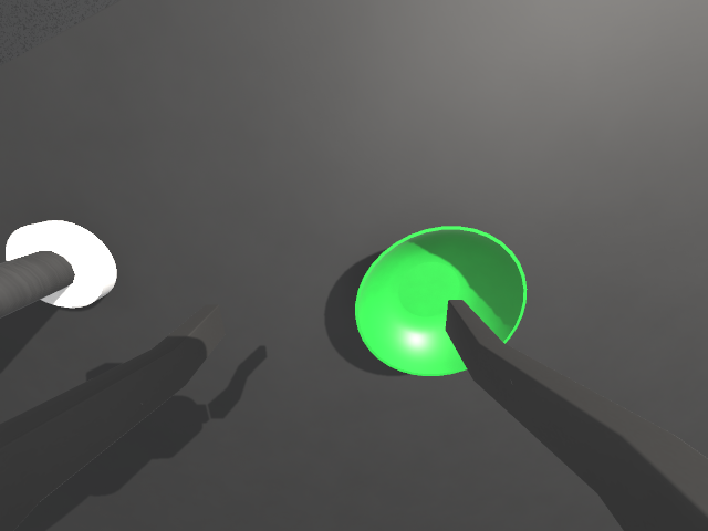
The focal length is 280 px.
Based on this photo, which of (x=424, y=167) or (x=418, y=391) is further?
(x=418, y=391)

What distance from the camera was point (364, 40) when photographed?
228 mm

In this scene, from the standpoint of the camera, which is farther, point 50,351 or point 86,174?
point 50,351

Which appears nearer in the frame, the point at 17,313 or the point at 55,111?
the point at 55,111

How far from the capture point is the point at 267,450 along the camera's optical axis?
0.41 m

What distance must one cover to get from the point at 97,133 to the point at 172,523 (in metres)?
0.60

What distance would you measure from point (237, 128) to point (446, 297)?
0.880 feet

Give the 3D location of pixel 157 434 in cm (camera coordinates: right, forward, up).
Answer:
(-27.4, 38.9, -23.5)

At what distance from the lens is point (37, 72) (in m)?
0.23

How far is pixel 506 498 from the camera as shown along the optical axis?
0.46 meters

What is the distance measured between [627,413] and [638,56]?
1.071 ft

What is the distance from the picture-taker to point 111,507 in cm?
44.7

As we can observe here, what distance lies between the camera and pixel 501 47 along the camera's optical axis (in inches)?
9.10

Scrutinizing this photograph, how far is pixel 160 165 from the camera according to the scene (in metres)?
0.26

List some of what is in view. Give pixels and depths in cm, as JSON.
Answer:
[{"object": "bowl", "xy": [423, 292], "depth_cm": 31.0}]

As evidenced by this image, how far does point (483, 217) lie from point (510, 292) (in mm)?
80

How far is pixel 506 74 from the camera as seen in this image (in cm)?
23.8

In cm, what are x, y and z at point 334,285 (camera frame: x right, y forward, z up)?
(-2.1, 30.9, -2.3)
